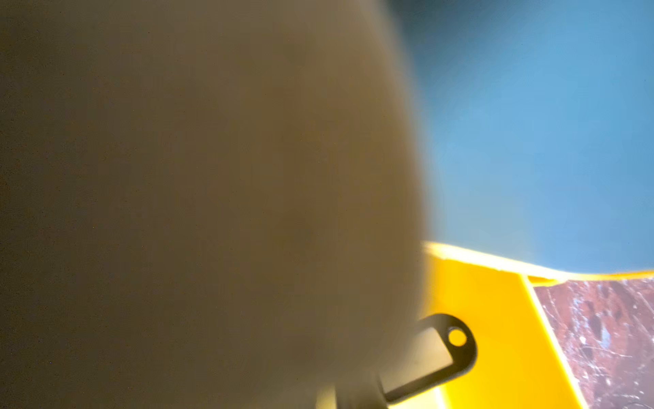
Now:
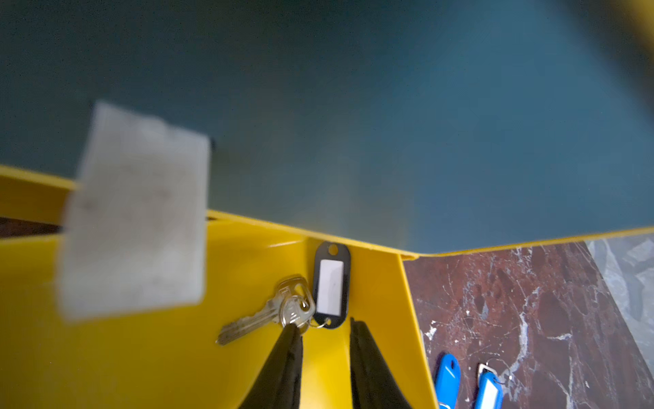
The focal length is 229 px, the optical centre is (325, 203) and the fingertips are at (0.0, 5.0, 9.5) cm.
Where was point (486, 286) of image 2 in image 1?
[600, 303]
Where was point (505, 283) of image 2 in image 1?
[623, 297]
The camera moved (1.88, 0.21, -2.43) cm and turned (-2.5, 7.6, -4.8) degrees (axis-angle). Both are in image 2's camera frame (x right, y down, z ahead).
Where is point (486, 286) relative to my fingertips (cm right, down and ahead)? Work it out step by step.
Same point in image 1: (600, 303)
Lens distortion: small
Corrected for the turn = (600, 303) rotated by (2.5, -7.6, 4.8) degrees = (525, 298)
Shift in x = 525 - 486 = 39 px
Pixels from centre = 525 - 325 = 200 px
Depth = (focal length * move right - pixels from centre * move ahead) / shift = (229 * 1.88 - 200 * (-2.43)) / 39 = (430.52 - (-486)) / 39 = 916.52 / 39 = 23.5 cm
Right of the camera: about 16.5 cm
Down from the camera: about 8.0 cm
Offset = (right, down, depth) - fingertips = (16.5, 8.0, 23.5) - (0.0, 5.0, 9.5) = (16.5, 3.0, 14.0) cm
Would the fingertips close on that exact spot? no
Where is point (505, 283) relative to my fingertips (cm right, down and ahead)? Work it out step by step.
Same point in image 1: (623, 297)
Lens distortion: small
Corrected for the turn = (623, 297) rotated by (2.5, -7.6, 4.8) degrees = (542, 293)
Shift in x = 542 - 505 = 37 px
Pixels from centre = 542 - 325 = 217 px
Depth = (focal length * move right - pixels from centre * move ahead) / shift = (229 * 1.88 - 217 * (-2.43)) / 37 = (430.52 - (-527.31)) / 37 = 957.83 / 37 = 25.9 cm
Right of the camera: about 20.4 cm
Down from the camera: about 8.5 cm
Offset = (right, down, depth) - fingertips = (20.4, 8.5, 25.9) - (0.0, 5.0, 9.5) = (20.4, 3.5, 16.4) cm
Would the fingertips close on that exact spot? no
